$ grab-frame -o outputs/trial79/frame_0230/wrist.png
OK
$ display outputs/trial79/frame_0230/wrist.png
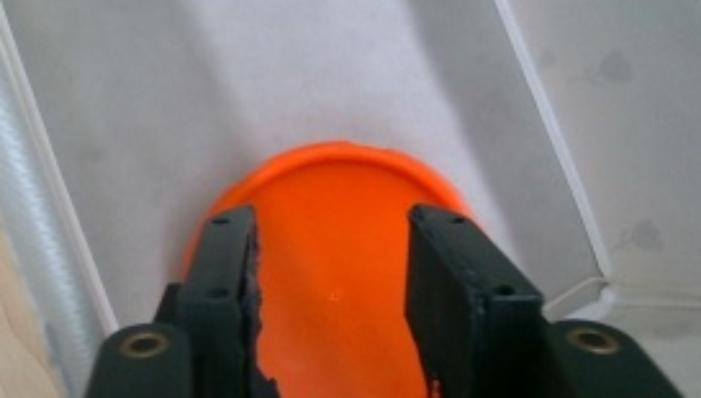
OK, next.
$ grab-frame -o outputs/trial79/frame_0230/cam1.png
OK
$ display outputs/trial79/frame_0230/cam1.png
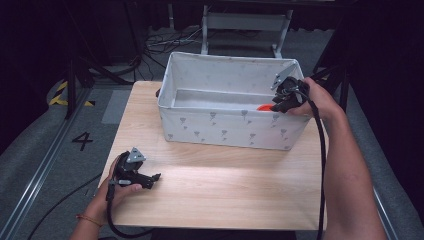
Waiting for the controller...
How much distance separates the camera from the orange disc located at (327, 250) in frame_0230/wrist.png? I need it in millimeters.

~268 millimeters

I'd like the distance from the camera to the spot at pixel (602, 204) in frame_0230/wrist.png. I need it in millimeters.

~339 millimeters

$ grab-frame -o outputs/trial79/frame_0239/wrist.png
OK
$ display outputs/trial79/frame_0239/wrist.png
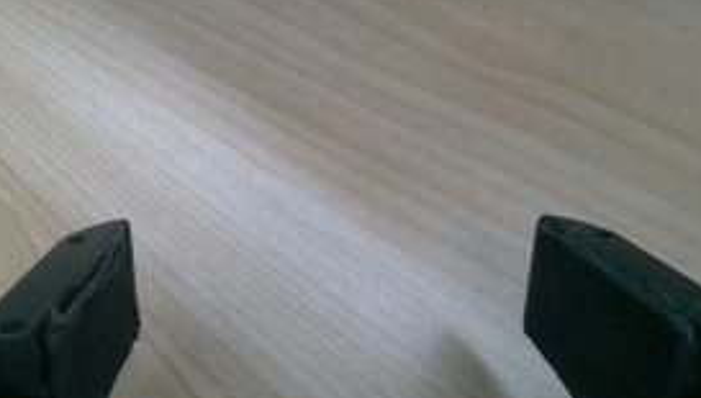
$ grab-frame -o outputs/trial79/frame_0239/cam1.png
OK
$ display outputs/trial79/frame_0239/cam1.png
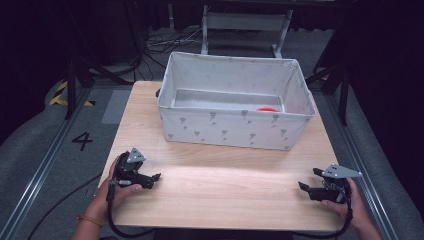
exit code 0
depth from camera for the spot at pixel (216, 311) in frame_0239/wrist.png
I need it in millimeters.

~114 millimeters

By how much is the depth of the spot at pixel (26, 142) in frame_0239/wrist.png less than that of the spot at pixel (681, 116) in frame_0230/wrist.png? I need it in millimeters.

160 millimeters

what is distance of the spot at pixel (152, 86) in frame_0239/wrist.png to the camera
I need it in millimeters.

~142 millimeters

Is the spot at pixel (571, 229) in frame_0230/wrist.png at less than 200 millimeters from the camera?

No

